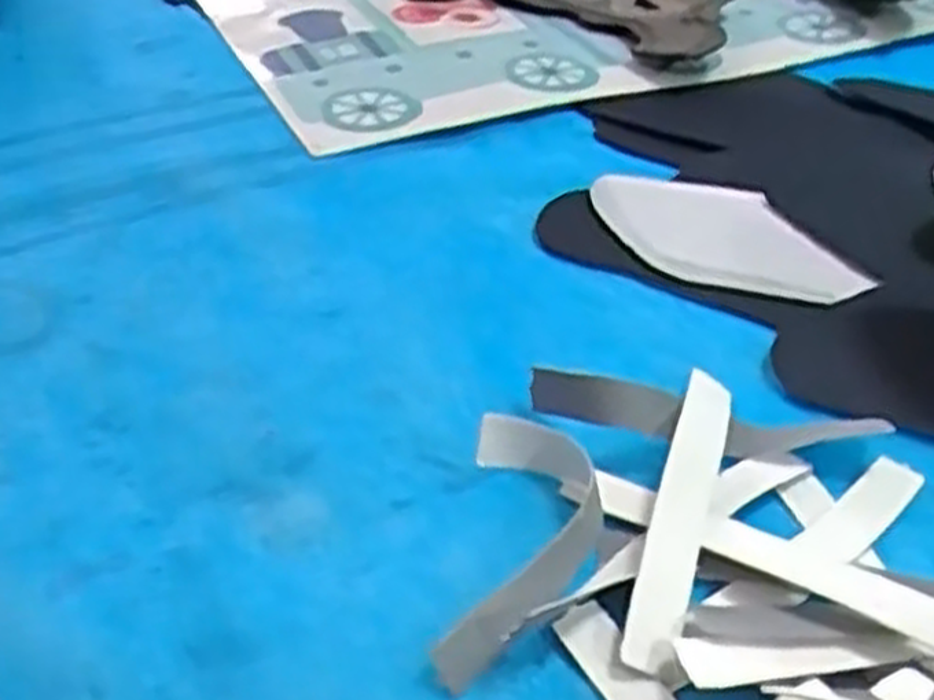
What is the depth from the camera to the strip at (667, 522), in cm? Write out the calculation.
Edge pixels: (713, 378), (642, 671)
Actual size parallel to the image plane ≈ 7.2 cm
Size in the image = √((713 - 642)² + (671 - 378)²) = 301 px
Focal length ≈ 1080 px
Distance = focal length × actual size / size in the image = 1080 × 7.2 / 301 = 25.8 cm
